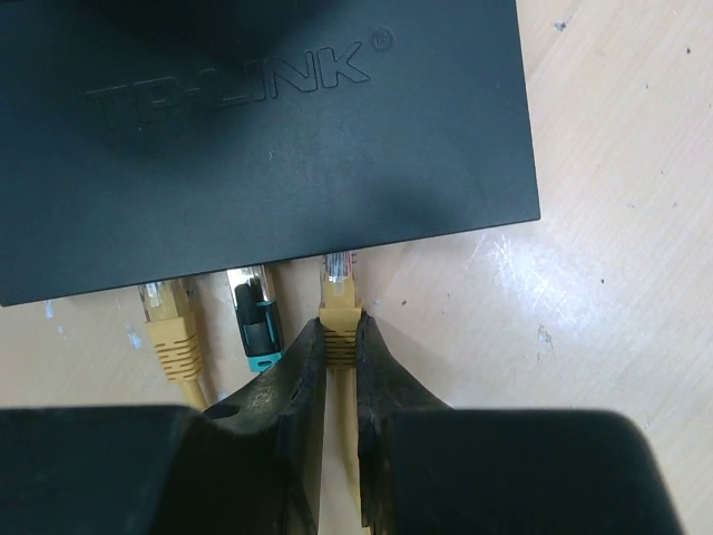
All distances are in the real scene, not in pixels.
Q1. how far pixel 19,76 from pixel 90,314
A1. 7.9 cm

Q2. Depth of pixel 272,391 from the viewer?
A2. Estimated at 8.4 cm.

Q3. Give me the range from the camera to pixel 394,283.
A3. Close to 14.9 cm.

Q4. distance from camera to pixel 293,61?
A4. That's 11.7 cm.

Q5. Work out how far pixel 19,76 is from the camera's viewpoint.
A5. The depth is 11.8 cm.

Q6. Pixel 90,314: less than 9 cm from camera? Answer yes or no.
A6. no

